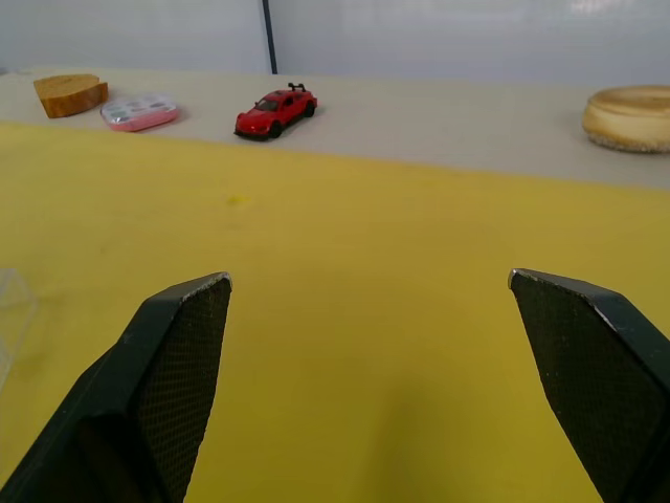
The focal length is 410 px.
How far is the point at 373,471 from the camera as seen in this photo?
0.369 feet

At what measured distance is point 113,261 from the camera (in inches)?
9.05

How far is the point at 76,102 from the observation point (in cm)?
51.6

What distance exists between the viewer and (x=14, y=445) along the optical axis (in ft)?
0.469

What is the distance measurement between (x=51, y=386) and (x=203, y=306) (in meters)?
0.130

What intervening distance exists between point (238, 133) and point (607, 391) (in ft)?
1.308

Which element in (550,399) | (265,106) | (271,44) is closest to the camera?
(550,399)

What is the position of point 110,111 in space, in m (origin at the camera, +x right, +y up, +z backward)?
(-0.266, 0.155, -0.478)

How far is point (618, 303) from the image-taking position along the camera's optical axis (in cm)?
7.1

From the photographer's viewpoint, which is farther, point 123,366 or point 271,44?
point 271,44

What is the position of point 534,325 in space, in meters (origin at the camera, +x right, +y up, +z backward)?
(0.044, -0.018, -0.092)

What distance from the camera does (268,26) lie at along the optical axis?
0.767 metres

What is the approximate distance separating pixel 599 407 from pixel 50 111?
0.624m

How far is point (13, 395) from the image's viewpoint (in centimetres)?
16.3

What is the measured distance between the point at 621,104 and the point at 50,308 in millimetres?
411

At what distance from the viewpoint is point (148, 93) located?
523 mm

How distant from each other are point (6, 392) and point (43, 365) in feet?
0.049

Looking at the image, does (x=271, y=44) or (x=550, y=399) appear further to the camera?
(x=271, y=44)

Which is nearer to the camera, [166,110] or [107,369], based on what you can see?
[107,369]

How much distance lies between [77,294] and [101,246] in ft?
0.139

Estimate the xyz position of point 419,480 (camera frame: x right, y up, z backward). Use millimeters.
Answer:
(22, -63, -108)

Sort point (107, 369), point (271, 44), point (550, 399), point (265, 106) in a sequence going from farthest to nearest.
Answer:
point (271, 44), point (265, 106), point (550, 399), point (107, 369)

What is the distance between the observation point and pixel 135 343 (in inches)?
2.49
